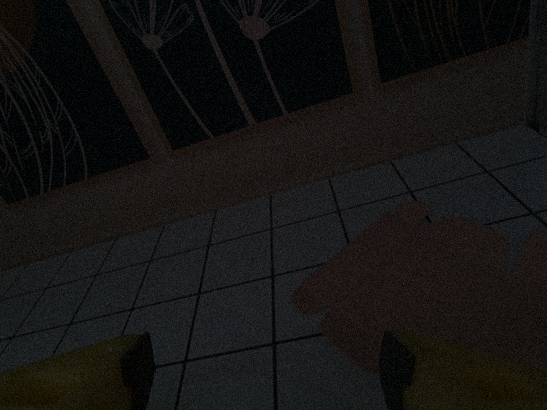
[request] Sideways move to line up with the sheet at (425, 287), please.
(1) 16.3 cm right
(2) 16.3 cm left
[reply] 1
